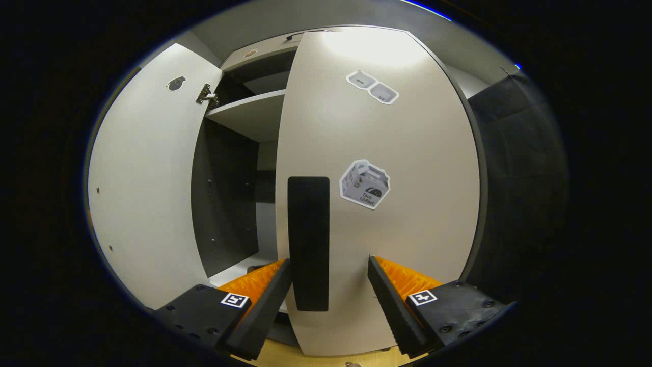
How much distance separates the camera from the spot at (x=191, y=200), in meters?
0.251 m
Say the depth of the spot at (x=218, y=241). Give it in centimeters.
32.1 cm
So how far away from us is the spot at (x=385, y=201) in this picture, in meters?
0.153 m
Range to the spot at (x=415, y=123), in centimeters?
15.5 cm
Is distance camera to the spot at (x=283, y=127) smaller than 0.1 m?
no
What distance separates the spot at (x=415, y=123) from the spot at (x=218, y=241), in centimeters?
47.4 cm
